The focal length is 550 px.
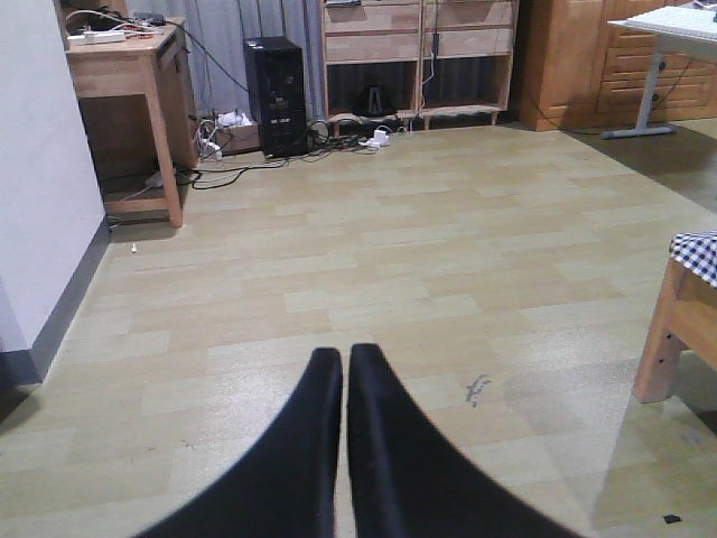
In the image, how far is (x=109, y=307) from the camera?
1806mm

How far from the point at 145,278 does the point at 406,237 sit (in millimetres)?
990

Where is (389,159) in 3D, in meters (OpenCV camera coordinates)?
(0.234, -0.477, 3.073)

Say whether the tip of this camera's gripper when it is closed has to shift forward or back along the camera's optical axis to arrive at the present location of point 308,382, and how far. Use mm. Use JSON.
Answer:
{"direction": "back", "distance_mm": 24}

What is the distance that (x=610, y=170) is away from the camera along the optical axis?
9.275 feet

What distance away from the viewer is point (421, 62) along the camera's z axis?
3.330 meters

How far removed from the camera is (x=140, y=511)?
113.8cm

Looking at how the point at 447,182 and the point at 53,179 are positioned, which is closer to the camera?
the point at 53,179

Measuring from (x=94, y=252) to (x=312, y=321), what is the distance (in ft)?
2.922

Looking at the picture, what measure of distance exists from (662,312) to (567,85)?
2.477 meters

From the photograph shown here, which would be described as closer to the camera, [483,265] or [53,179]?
[53,179]

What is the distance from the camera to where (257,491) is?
0.067m

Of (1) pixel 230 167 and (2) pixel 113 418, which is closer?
(2) pixel 113 418

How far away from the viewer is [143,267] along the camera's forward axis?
2.037 m

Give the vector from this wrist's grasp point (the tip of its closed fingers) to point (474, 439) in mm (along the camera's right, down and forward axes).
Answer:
(290, 413, 1153)

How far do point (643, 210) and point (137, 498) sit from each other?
86.42 inches

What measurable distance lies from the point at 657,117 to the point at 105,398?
3.605 meters

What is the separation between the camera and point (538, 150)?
3137 millimetres

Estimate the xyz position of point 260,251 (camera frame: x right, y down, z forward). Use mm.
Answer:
(-332, 23, 2126)

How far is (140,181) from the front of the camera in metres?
2.819

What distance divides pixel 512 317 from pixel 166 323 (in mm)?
1062

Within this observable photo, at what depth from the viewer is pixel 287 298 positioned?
182.0 centimetres

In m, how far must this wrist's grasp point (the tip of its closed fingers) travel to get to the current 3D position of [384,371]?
0.021

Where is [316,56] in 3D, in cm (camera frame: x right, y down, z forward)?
(-19.7, -121.8, 358.0)

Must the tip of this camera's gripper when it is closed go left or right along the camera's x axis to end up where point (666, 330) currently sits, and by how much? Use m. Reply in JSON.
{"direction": "right", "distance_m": 0.716}

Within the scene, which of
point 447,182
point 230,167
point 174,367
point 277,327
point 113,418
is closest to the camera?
point 113,418

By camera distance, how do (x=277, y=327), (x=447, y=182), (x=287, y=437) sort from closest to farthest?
1. (x=287, y=437)
2. (x=277, y=327)
3. (x=447, y=182)
